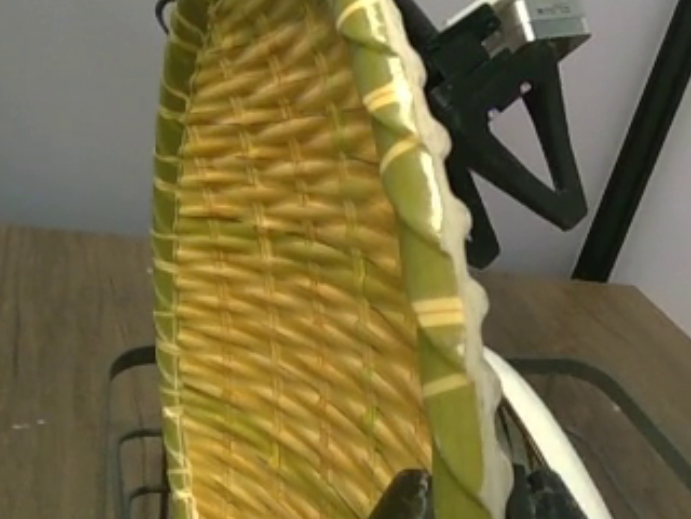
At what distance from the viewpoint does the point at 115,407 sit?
50.7 centimetres

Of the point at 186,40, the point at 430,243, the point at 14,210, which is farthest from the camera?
the point at 14,210

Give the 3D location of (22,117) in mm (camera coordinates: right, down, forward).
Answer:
(-251, -112, 695)

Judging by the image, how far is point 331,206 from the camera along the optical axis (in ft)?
0.52

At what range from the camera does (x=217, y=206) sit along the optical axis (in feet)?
0.66

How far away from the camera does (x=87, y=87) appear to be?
69.7 cm

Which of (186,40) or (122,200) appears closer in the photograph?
(186,40)

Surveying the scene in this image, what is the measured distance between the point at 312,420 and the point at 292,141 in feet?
0.18

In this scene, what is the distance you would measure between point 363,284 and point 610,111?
755mm

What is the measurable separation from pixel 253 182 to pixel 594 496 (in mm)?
126

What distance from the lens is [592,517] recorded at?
219 mm

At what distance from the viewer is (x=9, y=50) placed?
67.0 cm

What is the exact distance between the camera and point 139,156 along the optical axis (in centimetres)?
73.5

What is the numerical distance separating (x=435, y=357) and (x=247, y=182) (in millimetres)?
111

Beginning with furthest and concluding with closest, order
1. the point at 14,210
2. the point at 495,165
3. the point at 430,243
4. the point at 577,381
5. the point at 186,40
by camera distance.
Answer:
the point at 14,210 → the point at 577,381 → the point at 495,165 → the point at 186,40 → the point at 430,243

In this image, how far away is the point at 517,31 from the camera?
1.301ft

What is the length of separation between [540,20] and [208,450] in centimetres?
27.4

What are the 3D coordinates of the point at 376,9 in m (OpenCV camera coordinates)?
(0.004, -0.030, 0.099)

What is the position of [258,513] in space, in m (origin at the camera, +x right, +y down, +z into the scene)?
(-0.019, 0.057, 0.196)

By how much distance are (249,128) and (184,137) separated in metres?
0.03

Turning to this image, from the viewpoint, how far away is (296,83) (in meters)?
0.16

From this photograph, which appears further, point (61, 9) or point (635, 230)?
point (635, 230)

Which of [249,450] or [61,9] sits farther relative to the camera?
[61,9]
